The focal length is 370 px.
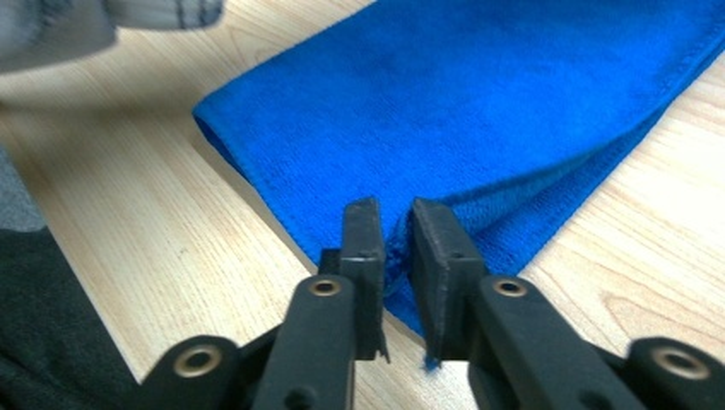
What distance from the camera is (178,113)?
18.5 centimetres

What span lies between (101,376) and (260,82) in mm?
165

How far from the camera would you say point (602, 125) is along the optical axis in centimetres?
15.9

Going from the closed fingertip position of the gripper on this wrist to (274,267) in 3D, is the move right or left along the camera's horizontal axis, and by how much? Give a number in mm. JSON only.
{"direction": "left", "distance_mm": 43}

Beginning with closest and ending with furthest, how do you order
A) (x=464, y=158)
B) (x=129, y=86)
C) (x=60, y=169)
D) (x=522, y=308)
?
(x=522, y=308)
(x=464, y=158)
(x=60, y=169)
(x=129, y=86)

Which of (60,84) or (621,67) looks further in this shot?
(60,84)

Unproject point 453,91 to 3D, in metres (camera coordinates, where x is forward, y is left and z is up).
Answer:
(0.173, -0.043, 0.053)

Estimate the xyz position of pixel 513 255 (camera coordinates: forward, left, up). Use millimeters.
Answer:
(124, -51, -17)

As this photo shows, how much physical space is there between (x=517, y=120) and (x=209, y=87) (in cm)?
15.3

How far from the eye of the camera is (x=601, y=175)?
0.146 m

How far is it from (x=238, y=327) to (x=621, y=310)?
13.6 cm

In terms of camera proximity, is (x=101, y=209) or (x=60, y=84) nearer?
(x=101, y=209)

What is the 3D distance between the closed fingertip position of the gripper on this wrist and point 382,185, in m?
0.034

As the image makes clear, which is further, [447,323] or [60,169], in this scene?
[60,169]

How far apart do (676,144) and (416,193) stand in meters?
0.120

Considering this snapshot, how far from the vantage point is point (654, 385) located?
50mm

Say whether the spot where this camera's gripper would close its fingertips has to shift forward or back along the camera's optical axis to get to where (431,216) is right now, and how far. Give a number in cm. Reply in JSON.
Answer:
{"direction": "back", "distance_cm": 1.8}

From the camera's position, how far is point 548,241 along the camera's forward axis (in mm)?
132

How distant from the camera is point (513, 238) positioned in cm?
12.9

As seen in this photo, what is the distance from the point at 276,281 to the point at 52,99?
0.543 ft

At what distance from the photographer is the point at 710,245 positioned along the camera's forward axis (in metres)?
0.138

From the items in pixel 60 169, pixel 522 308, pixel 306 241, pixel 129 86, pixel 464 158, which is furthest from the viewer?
pixel 129 86

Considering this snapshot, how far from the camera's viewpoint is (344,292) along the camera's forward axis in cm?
6.8

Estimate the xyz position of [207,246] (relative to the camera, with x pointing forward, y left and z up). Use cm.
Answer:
(14.9, 6.2, -1.7)

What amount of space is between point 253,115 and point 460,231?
0.117 meters

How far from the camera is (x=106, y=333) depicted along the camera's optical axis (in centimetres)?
18.6

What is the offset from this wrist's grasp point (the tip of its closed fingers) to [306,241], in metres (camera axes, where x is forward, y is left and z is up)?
(0.018, 0.028, -0.007)
